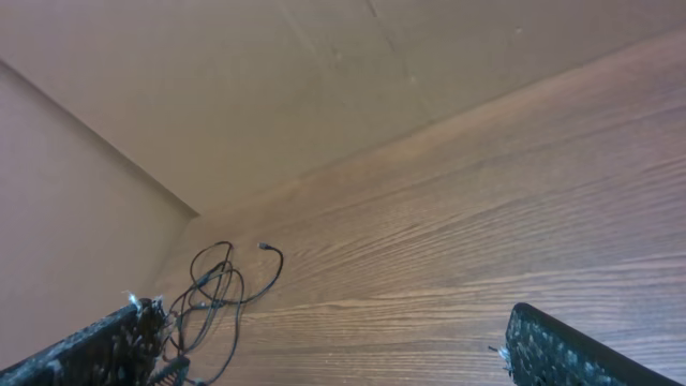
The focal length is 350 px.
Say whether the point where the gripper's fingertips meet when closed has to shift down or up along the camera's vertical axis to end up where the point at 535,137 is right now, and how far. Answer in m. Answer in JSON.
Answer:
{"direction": "up", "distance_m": 0.120}

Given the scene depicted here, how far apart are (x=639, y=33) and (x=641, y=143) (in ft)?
0.718

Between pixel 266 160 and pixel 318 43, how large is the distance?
349mm

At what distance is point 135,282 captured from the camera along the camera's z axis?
985mm

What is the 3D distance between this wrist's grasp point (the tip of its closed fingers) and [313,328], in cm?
50.6

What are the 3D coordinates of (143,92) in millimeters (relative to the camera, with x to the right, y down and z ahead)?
(-456, -229, 800)

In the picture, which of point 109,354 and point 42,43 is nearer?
point 109,354

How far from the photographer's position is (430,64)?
0.631 m

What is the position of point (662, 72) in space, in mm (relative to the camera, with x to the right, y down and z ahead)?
(457, -169, 487)

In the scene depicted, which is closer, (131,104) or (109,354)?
(109,354)

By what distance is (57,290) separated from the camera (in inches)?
32.82

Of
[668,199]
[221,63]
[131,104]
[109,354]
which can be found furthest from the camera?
[131,104]

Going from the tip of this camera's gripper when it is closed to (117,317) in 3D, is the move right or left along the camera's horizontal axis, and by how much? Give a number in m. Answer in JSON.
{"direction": "left", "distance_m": 0.052}

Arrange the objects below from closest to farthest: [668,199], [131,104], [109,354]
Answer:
1. [109,354]
2. [668,199]
3. [131,104]

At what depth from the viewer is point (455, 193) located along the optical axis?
570 millimetres

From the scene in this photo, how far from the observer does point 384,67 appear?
25.62 inches

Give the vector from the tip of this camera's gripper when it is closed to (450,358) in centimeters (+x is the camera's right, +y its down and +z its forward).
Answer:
(13.2, 16.4, 31.7)

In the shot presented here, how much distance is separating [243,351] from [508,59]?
697 millimetres

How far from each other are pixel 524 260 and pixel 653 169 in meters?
0.183

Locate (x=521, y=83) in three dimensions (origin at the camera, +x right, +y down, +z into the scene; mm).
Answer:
(329, -197, 626)

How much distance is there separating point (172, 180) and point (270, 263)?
48.8 centimetres

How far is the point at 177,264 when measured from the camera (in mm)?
1013

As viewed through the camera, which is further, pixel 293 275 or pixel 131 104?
pixel 131 104

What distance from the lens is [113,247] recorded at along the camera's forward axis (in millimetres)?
959

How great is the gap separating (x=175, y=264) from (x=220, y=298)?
330 mm

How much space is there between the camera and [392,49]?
62.4 cm

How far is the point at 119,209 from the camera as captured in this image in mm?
994
